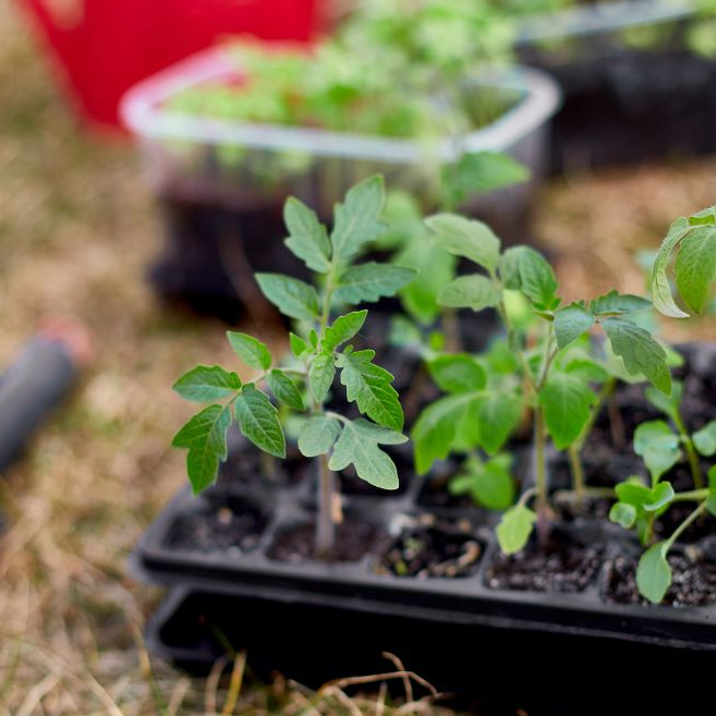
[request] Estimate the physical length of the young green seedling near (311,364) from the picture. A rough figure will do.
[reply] It measures roughly 125 millimetres.
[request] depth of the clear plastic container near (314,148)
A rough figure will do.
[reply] The clear plastic container near (314,148) sits about 839 millimetres away.
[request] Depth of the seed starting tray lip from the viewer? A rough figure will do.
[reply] 599 millimetres, roughly.
